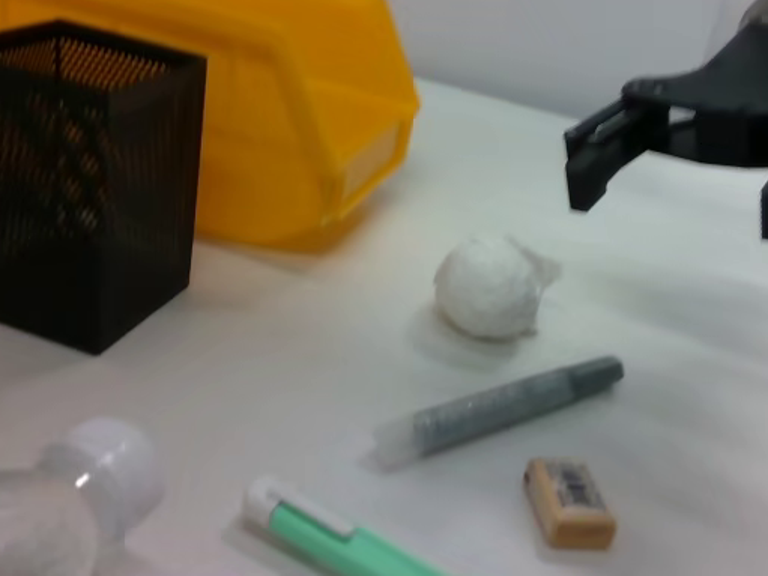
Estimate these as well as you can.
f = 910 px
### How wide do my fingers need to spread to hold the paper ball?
roughly 1.9 inches

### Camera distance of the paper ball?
roughly 16.0 inches

